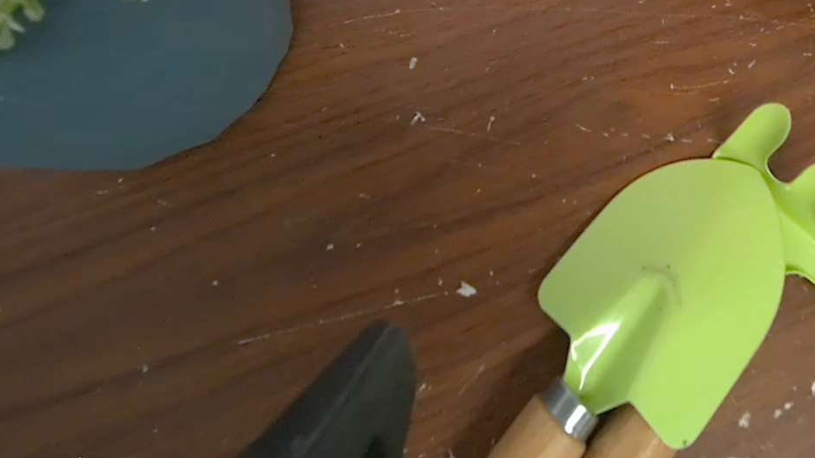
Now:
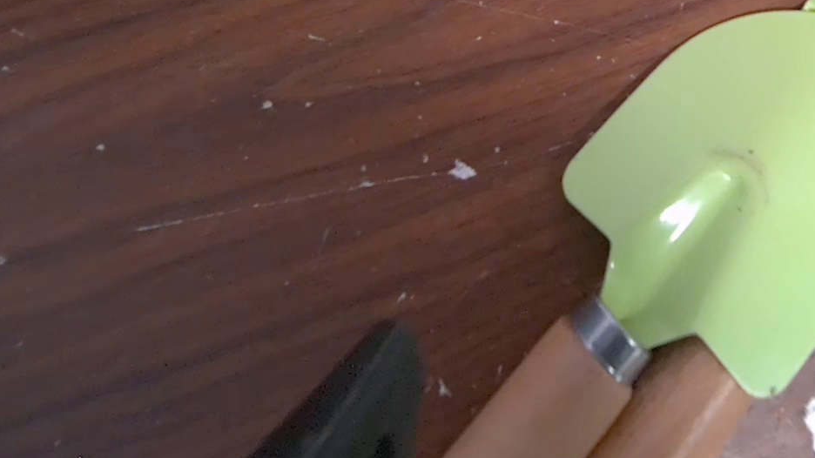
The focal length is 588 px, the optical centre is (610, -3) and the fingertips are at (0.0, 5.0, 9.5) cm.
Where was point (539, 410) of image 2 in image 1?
out of view
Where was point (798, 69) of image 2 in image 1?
[704, 203]
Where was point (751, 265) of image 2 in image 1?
[669, 351]
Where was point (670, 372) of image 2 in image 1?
[612, 432]
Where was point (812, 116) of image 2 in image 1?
[713, 238]
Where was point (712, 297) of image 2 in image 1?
[642, 375]
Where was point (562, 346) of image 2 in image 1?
[535, 414]
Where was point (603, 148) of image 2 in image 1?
[566, 268]
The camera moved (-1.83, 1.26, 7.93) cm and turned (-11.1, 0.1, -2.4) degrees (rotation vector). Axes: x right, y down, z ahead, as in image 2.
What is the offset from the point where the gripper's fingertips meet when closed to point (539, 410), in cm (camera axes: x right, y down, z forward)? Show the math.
Same point in image 1: out of view, so can't triangulate
Depth by eye ≈ 13.0 cm
Right of the camera ≈ -1.6 cm
Down from the camera ≈ 8.5 cm
Offset = (right, down, depth) - fingertips = (-1.6, 8.5, 13.0) - (0.0, 5.0, 9.5) = (-1.6, 3.5, 3.5) cm
Would the fingertips close on that exact spot? no
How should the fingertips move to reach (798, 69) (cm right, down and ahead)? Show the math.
Same point in image 1: (704, 203)
Lens distortion: small
Without the rotation = (704, 203) rotated by (11.1, -0.1, 2.4) degrees = (693, 85)
Parallax in x = 693 - 798 = -105 px
Pixels from centre = 693 - 610 = 83 px
Depth = (focal length · move right - pixels from centre · move ahead) / parallax = (588 · (-1.83) - 83 · 7.93) / (-105) = (-1076.04 - 658.19) / (-105) = -1734.23 / (-105) = 16.5 cm
Right of the camera = (x - centre x) · depth / focal length = (798 - 610) · 16.5 / 588 = 5.3 cm
Down from the camera = (y - centre y) · depth / focal length = (69 - (-3)) · 16.5 / 588 = 2.0 cm
Offset = (right, down, depth) - fingertips = (5.3, 2.0, 16.5) - (0.0, 5.0, 9.5) = (5.3, -3.0, 7.0) cm
Would the fingertips close on that exact spot? no
